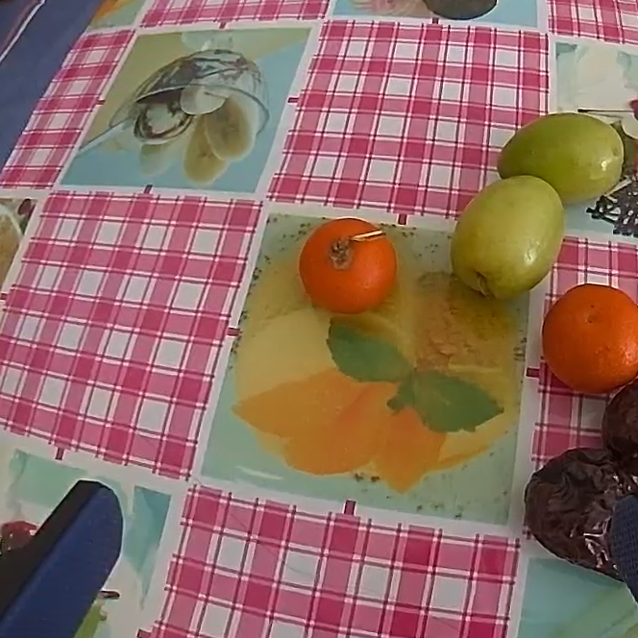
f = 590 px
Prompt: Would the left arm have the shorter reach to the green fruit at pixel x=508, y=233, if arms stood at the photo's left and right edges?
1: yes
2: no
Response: 2

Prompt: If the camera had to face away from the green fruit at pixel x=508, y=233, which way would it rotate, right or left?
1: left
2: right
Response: 1

